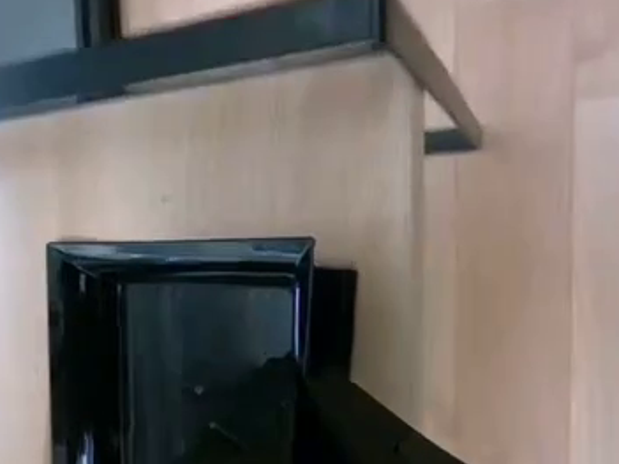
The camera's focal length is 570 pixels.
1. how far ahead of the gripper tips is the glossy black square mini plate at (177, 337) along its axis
24 mm
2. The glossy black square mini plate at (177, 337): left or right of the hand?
Left
